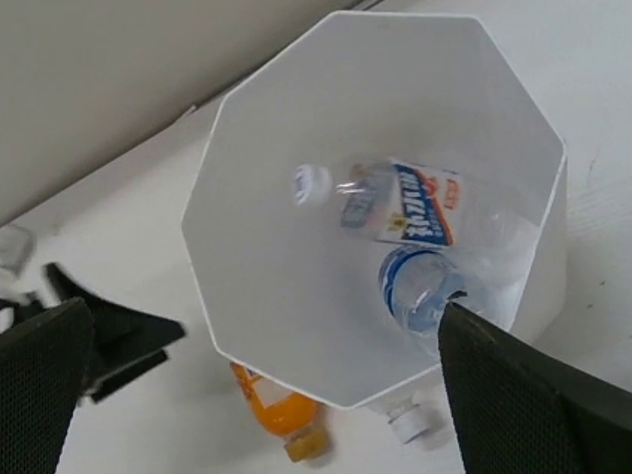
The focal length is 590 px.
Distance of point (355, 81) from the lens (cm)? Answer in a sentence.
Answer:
As far as I can tell, point (355, 81) is 38.8 centimeters from the camera.
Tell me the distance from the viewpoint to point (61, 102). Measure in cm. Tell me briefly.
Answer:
The camera's distance to point (61, 102) comes out to 71.2 centimeters.
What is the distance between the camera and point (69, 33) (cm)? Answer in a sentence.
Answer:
In this image, the depth of point (69, 33) is roughly 62.0 centimeters.
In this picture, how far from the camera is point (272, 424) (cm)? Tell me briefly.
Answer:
In camera coordinates, point (272, 424) has a depth of 56.5 centimeters.
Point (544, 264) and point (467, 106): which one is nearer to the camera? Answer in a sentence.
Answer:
The nearer to the camera, of point (544, 264) and point (467, 106), is point (544, 264).
